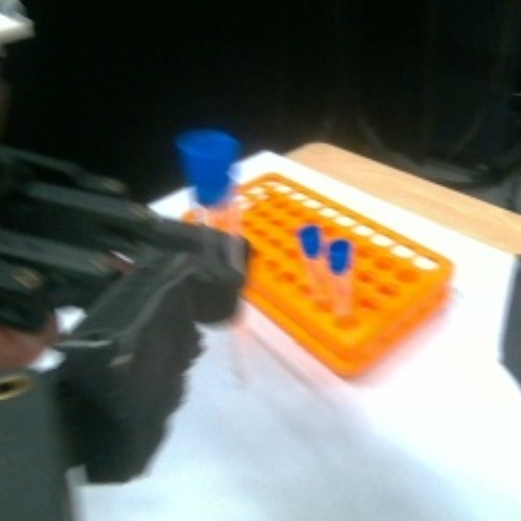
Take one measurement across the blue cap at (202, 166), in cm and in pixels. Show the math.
Physical size: about 1.6 cm
Endpoints: (184, 171), (235, 160)
Size in pixels = sqrt((235 - 184)^2 + (171 - 160)^2) = 52 px
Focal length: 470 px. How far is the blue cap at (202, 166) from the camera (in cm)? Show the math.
Depth = focal length * physical size / size in pixels = 470 * 1.6 / 52 = 14.5 cm
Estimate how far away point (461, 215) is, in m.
0.533
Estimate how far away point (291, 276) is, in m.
0.379
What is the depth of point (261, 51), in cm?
137.3
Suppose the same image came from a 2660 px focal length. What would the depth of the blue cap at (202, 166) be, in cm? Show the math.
Depth = focal length * physical size / size in pixels = 2660 * 1.6 / 52 = 81.8 cm
